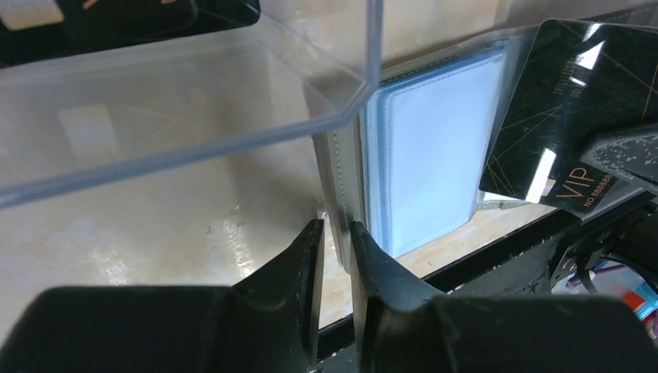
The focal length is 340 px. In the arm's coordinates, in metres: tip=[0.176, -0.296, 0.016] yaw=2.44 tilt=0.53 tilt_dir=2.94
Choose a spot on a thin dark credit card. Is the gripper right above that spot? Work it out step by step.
Thin dark credit card: pixel (586, 91)
Spot straight below the gripper: (334, 229)
Offset right in the image: about 0.094 m
Offset up in the image: about 0.058 m
Image right, in the arm's axes = (cos(yaw), sin(yaw)) = (cos(2.44), sin(2.44)) = (-0.764, 0.645)
Image up, in the arm's axes = (-sin(yaw), cos(yaw)) = (-0.645, -0.764)
Move = offset right * image right + offset up * image up = 0.094 * (-0.764, 0.645) + 0.058 * (-0.645, -0.764) = (-0.109, 0.016) m
New position = tip + move = (0.176, -0.296) + (-0.109, 0.016) = (0.067, -0.280) m
Length of the move = sqrt((-0.109)^2 + 0.016^2) = 0.110 m
Lined up (within 0.02 m)? 0.110 >= 0.02, so no
